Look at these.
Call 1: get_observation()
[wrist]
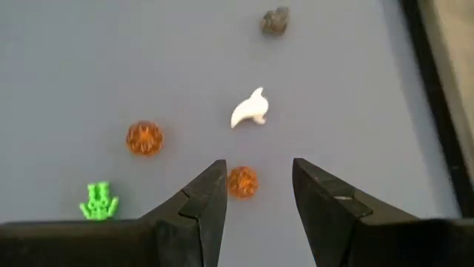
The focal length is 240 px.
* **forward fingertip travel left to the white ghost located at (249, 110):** 79 mm
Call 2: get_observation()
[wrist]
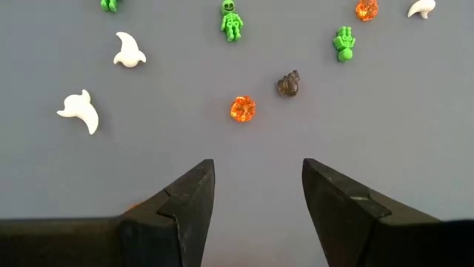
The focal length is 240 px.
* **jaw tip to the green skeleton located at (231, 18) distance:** 161 mm
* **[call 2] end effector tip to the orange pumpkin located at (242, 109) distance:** 113 mm
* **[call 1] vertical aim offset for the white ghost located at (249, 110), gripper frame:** up: 8 mm
